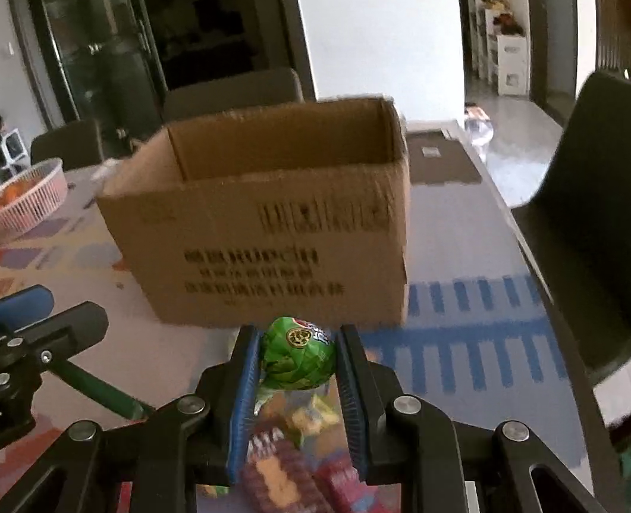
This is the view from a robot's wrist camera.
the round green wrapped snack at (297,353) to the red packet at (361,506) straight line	14 centimeters
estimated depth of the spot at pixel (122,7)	126 centimeters
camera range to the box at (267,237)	25 centimeters
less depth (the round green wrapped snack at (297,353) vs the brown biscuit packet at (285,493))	the round green wrapped snack
